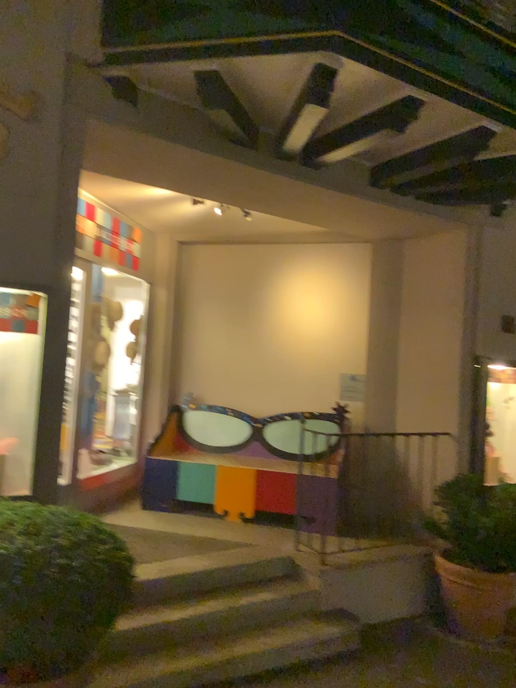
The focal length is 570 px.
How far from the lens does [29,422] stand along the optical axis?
105 inches

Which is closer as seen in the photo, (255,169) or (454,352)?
(255,169)

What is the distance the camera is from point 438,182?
147 inches

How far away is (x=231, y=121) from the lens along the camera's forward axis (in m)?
3.17

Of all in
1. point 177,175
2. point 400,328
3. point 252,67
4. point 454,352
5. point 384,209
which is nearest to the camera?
point 252,67

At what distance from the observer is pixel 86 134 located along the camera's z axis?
117 inches

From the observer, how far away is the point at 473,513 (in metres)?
3.75

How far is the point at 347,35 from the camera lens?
8.50ft

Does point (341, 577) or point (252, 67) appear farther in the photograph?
point (341, 577)

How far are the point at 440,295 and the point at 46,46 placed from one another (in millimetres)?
3308

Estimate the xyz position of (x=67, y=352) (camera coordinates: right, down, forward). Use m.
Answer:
(-0.92, 0.08, 2.78)

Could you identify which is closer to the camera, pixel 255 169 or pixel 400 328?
pixel 255 169

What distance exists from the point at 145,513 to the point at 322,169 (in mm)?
3048

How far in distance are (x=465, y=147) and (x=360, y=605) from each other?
2.98m

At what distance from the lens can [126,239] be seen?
16.3 ft

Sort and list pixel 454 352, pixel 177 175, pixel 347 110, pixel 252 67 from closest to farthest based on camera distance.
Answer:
pixel 252 67, pixel 347 110, pixel 177 175, pixel 454 352

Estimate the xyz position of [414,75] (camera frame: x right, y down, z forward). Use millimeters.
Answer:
(761, -1266, 2773)

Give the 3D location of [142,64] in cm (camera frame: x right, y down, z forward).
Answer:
(-56, -134, 281)

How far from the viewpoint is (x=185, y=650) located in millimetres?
3033

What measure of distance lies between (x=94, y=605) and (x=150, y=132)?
2.28 metres

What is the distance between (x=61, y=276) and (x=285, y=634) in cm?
235

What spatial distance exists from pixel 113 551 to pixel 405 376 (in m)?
3.25

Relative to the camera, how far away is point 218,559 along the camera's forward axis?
3.73 meters
